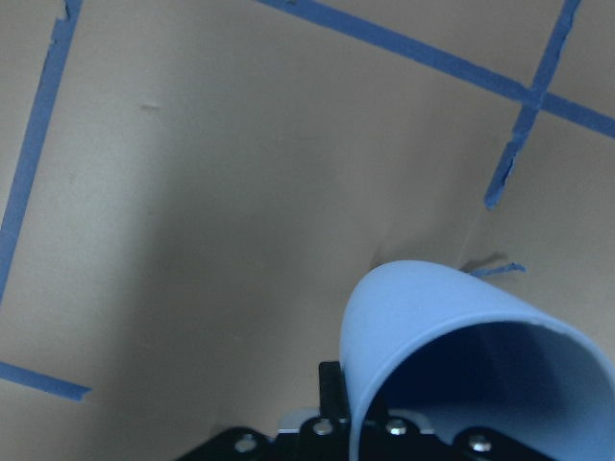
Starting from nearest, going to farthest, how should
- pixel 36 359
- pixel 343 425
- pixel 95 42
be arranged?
pixel 343 425 < pixel 95 42 < pixel 36 359

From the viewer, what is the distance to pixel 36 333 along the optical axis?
0.248m

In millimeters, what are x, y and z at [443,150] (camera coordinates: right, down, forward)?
(73, -45, 243)

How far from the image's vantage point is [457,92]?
0.782 feet

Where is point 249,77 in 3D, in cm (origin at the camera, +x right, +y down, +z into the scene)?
(-3.2, -8.1, 23.1)

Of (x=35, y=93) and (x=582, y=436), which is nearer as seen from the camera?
(x=582, y=436)

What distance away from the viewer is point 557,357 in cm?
14.7

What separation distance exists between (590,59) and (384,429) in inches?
9.18

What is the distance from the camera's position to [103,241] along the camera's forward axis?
0.241 metres

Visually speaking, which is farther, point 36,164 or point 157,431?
point 157,431

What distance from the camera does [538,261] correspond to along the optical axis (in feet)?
0.842

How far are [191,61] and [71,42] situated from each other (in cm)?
6.0

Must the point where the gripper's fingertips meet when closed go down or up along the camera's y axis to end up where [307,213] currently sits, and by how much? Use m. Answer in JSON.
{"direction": "up", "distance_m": 0.068}

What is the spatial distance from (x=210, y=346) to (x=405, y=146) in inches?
6.14

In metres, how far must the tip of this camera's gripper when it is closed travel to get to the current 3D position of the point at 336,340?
0.098

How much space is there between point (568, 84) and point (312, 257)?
0.551 ft

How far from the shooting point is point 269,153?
23.8cm

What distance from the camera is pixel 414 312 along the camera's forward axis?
0.138 m

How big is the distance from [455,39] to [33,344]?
0.284 metres

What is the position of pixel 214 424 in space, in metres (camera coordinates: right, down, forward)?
(-0.056, 0.113, 0.263)

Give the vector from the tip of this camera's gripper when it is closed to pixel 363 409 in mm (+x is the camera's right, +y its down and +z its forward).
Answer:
(2, -9, -37)

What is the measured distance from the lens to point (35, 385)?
0.253 meters

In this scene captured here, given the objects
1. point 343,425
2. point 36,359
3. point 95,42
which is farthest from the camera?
point 36,359

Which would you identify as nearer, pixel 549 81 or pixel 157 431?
pixel 549 81

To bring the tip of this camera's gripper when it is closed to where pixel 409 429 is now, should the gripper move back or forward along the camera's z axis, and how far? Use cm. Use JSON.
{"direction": "back", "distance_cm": 4.8}

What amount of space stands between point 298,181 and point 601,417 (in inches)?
6.55

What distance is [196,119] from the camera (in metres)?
0.233
